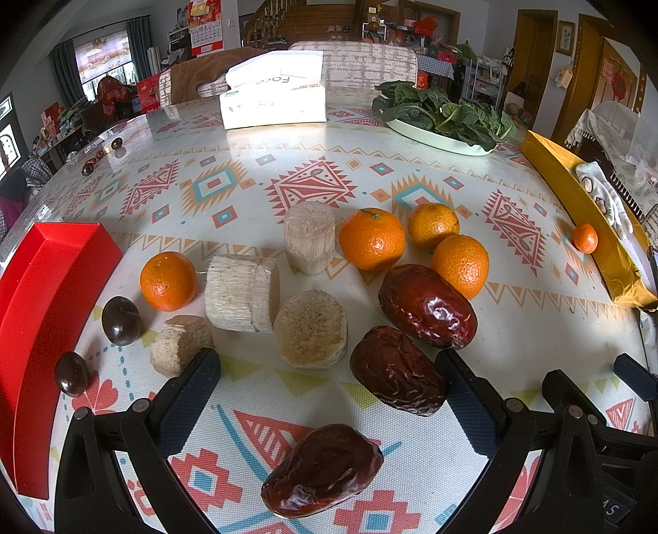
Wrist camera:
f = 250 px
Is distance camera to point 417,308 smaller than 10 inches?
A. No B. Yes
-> B
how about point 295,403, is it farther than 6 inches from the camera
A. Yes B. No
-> B
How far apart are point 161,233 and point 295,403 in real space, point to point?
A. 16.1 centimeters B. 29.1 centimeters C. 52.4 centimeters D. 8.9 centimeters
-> A
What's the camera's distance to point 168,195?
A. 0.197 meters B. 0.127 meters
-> A
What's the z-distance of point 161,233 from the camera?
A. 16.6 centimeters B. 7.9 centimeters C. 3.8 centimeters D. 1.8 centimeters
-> A
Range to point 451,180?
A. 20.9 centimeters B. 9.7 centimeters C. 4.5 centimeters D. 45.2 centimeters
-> A
